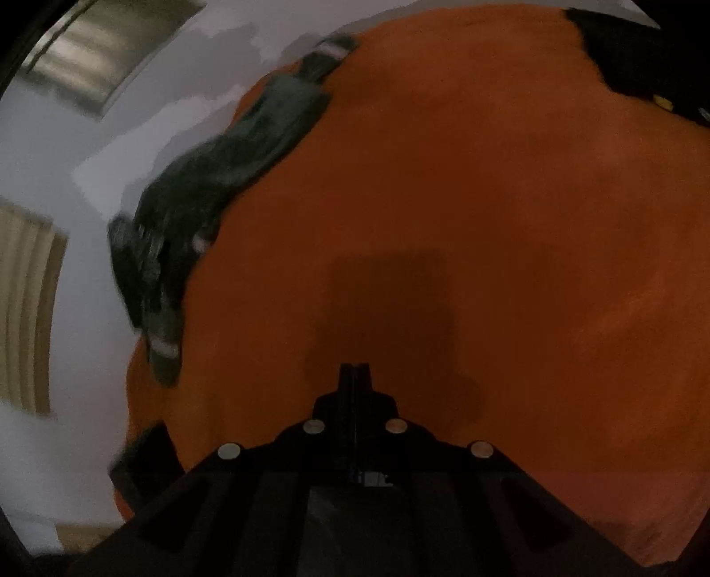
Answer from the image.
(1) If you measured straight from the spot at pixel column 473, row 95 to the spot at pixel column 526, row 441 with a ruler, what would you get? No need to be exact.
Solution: 278 millimetres
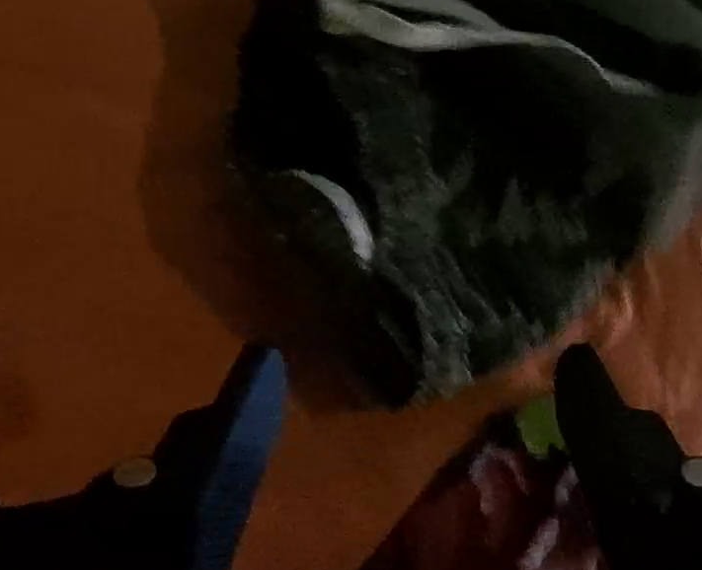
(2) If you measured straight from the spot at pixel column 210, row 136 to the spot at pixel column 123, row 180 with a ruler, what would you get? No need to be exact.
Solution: 46 millimetres
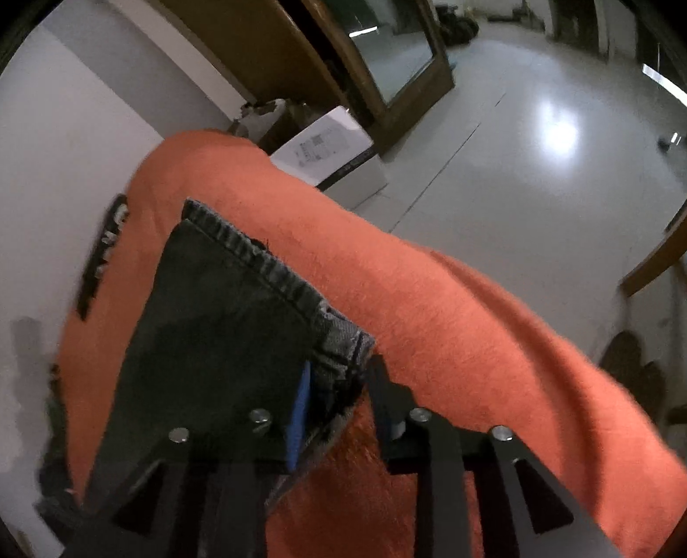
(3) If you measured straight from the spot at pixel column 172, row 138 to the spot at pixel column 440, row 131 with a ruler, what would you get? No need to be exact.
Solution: 888 millimetres
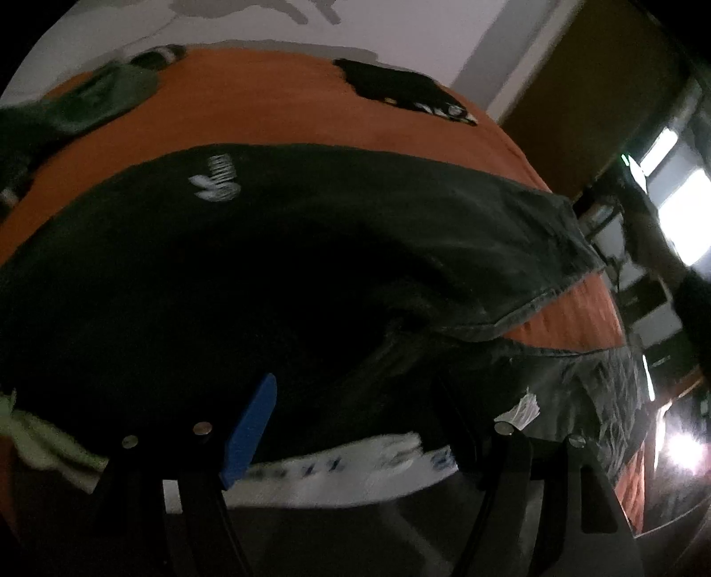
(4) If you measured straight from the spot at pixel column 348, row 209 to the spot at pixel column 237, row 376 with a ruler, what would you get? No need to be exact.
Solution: 167 millimetres
